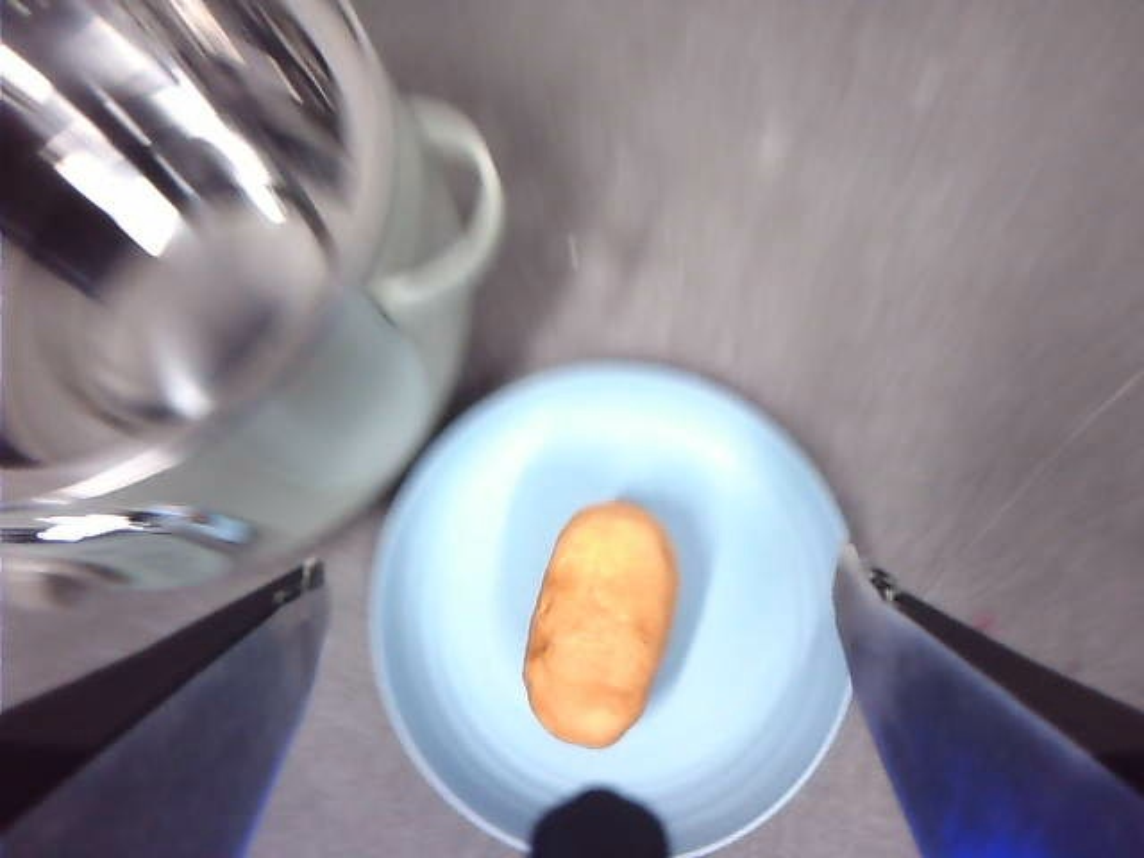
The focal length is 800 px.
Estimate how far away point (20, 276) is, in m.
0.360
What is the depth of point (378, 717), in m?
0.101
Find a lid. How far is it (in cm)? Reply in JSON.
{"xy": [161, 252], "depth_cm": 40.3}
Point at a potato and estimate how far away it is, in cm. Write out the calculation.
Pixel: (601, 619)
Edges: (568, 743), (636, 504)
Size in pixels = √((636 - 568)² + (743 - 504)²) = 248 px
Actual size ≈ 9.3 cm
Distance from the camera = focal length · actual size / size in pixels = 800 · 9.3 / 248 = 30.0 cm
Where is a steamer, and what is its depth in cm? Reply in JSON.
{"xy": [358, 412], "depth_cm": 30.0}
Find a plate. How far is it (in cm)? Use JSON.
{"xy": [767, 537], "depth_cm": 35.5}
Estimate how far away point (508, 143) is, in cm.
43.7
